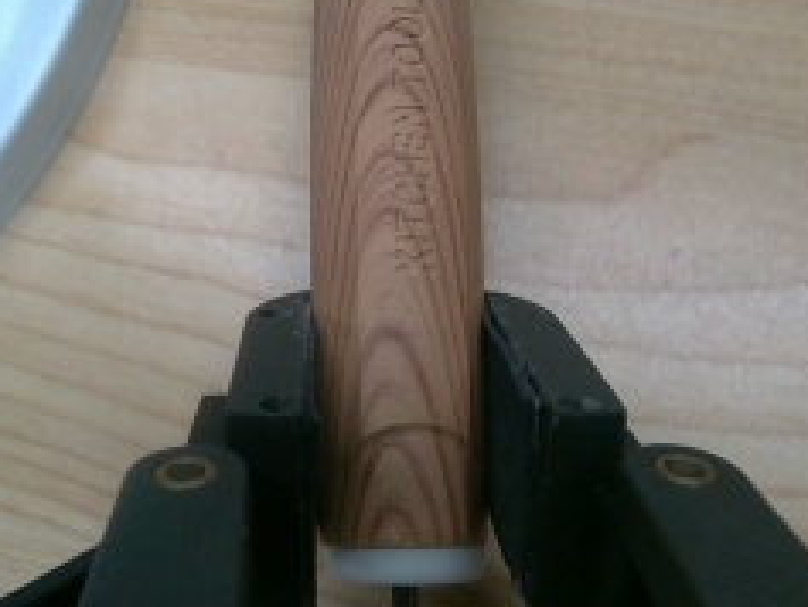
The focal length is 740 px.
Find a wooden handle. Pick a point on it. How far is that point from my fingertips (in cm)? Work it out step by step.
Where the fingertips would meet: at (410, 376), depth ≈ 11.2 cm
Wooden handle: at (397, 284), depth ≈ 8.9 cm
Ahead = object depth − fingertip depth = 8.9 − 11.2 = -2.3 cm
Right of the fingertips ≈ -0.3 cm
Down from the fingertips ≈ -1.2 cm
Distance = √(ahead² + right² + down²) = √((-2.3)² + (-0.3)² + (-1.2)²) = 2.6 cm
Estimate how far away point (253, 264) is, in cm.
12.7
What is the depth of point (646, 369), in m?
0.113
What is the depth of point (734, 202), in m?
0.115
